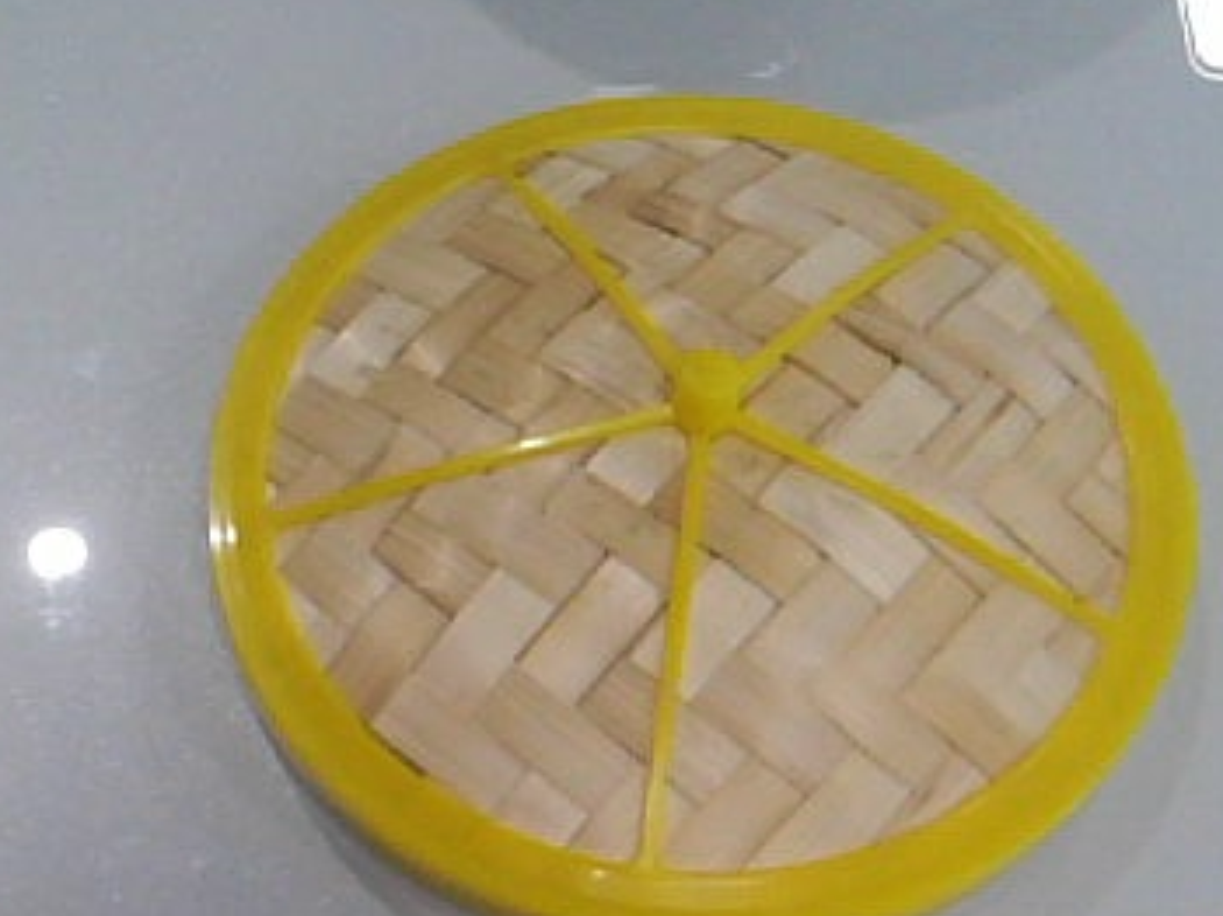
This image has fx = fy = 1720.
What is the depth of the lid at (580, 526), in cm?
37.9
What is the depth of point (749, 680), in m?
0.350
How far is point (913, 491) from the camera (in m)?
0.367
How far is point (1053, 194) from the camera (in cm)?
45.0
